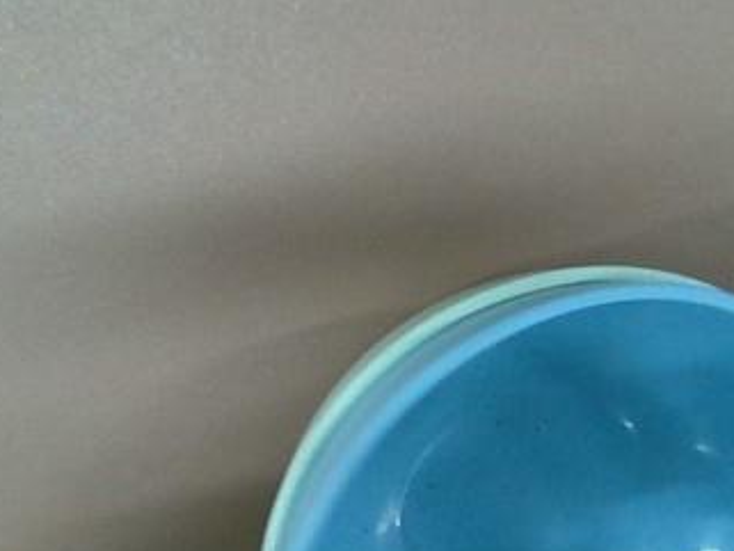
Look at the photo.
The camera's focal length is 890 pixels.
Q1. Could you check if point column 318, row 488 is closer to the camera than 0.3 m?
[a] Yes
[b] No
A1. a

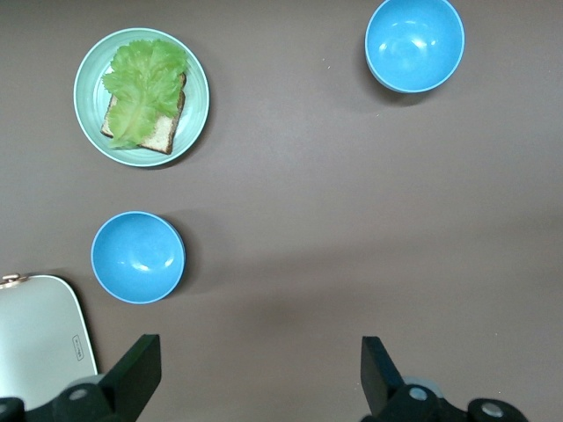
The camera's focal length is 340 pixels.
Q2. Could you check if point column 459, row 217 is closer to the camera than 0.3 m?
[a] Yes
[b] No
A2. b

